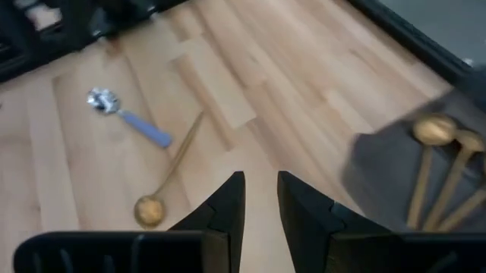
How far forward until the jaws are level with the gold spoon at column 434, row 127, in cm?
About 18.2 cm, forward only.
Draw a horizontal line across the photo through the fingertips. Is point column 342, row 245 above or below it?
In the photo, point column 342, row 245 is below the fingertips.
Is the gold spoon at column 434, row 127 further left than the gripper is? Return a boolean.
false
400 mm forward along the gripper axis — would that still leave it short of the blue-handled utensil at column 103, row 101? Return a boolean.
false
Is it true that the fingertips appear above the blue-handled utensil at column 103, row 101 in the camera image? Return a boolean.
False.
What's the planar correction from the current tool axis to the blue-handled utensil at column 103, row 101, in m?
It's 0.226 m left and 0.025 m down.
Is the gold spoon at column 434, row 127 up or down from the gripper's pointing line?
Move down.
